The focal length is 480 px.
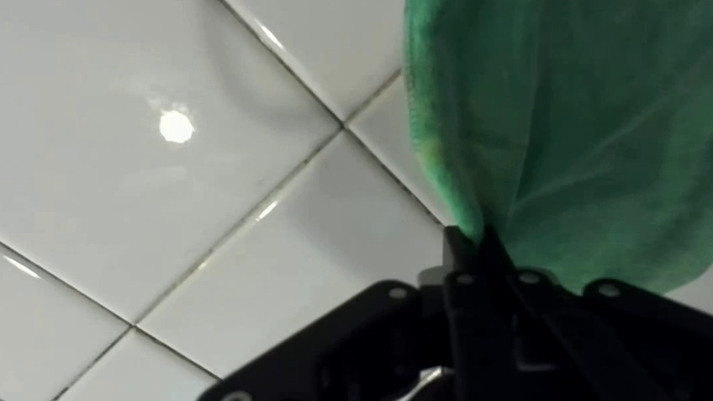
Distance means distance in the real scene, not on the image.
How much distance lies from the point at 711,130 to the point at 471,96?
0.110 meters

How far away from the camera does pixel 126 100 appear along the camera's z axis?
0.160 metres

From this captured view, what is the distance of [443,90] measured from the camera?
0.514 feet

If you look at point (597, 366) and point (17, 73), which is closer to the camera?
point (597, 366)

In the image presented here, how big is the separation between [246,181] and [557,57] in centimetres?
11.8

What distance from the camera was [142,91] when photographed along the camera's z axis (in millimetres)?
160

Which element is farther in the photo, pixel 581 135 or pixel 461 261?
pixel 581 135

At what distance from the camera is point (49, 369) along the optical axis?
0.193 metres

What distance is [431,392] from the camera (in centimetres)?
9.0

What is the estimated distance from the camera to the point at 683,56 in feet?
0.571

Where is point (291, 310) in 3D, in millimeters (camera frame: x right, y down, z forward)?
(-26, 44, 197)

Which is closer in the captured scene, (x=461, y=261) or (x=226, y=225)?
(x=461, y=261)

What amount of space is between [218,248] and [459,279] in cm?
9.6

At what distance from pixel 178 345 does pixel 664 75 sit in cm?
21.4

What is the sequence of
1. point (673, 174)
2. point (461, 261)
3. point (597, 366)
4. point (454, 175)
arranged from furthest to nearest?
point (673, 174), point (454, 175), point (461, 261), point (597, 366)

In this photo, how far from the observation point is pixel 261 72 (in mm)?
161

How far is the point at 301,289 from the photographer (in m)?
0.194

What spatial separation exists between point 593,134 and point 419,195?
7.0 centimetres

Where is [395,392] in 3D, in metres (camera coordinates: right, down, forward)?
(0.010, 0.047, 0.119)

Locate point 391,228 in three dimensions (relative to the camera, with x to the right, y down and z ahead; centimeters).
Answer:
(1.4, 1.1, 18.9)

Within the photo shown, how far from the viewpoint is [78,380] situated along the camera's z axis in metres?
0.197

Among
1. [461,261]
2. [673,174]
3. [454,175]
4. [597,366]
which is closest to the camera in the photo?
[597,366]

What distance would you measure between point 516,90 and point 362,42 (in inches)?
2.17
